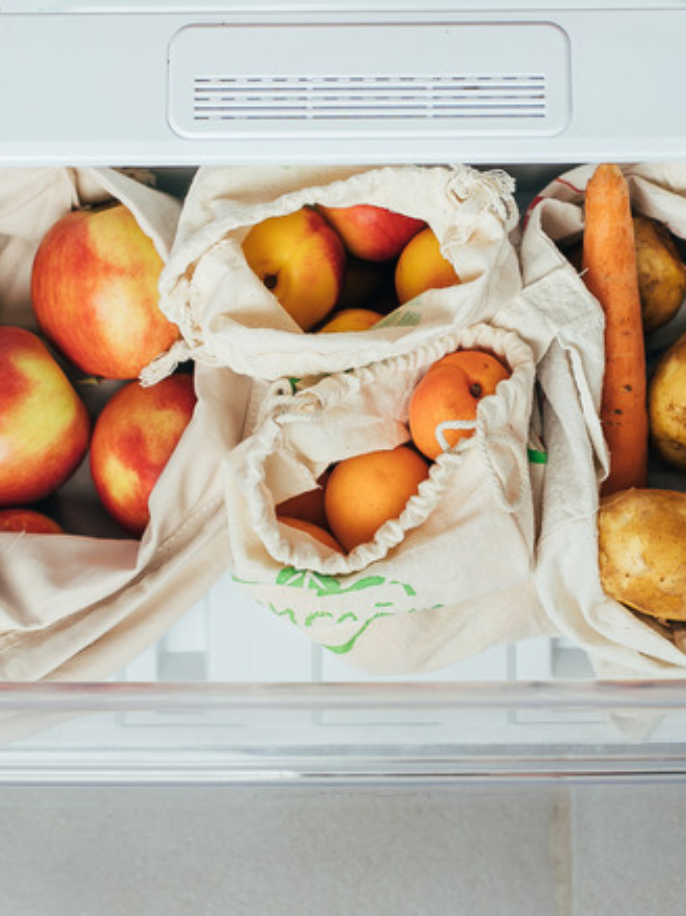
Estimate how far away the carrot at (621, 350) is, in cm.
75.0
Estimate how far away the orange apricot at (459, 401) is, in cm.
70.8
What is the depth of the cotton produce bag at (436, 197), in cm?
70.4
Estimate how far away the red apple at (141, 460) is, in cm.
75.7
